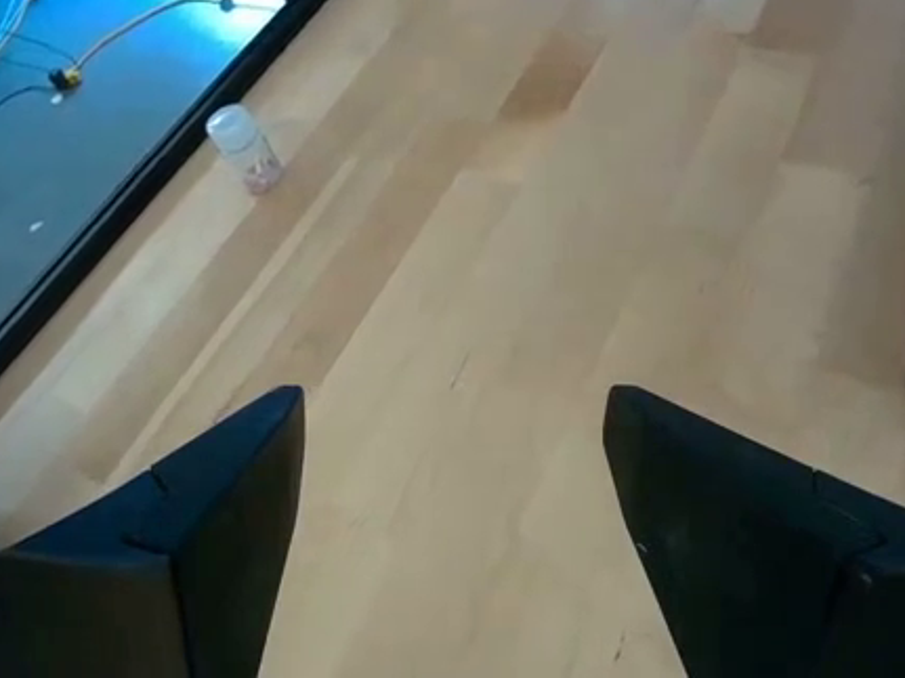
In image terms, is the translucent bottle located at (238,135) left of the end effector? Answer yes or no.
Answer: yes
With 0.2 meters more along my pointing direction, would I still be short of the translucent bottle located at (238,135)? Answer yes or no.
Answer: yes
